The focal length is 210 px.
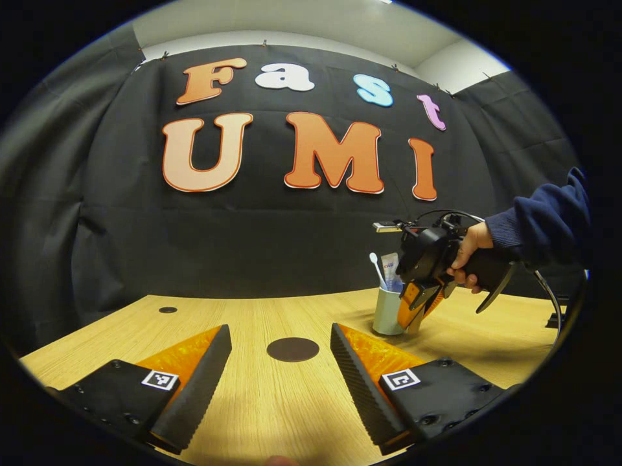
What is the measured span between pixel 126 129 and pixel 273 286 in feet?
2.870

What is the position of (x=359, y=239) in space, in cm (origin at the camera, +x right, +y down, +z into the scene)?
(18.5, 2.6, 77.4)

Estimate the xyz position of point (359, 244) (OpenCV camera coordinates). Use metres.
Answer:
(0.186, 0.051, 0.777)

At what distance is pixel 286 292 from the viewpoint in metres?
0.713

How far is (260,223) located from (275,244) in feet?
0.306

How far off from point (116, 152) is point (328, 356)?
900 mm

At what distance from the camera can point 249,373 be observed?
24.9cm

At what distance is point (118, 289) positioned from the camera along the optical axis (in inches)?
17.53

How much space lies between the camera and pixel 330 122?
700mm

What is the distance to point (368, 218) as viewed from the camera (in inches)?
30.64

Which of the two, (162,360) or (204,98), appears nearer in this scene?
(162,360)

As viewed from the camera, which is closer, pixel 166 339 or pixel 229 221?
pixel 166 339

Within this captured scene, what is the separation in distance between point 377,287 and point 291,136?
75.5 centimetres

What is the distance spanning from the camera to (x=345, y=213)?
2.445ft

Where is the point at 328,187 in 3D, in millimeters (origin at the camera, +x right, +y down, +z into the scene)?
(66, -183, 717)

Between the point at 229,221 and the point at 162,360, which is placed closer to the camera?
the point at 162,360

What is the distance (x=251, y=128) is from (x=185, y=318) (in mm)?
716

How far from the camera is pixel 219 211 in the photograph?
615 mm

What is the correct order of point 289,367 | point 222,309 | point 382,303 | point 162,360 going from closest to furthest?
point 162,360, point 289,367, point 382,303, point 222,309

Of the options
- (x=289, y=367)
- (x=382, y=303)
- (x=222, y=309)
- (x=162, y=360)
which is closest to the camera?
(x=162, y=360)

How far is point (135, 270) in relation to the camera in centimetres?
53.1

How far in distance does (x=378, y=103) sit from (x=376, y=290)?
954 millimetres

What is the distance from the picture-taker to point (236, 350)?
31.9 cm
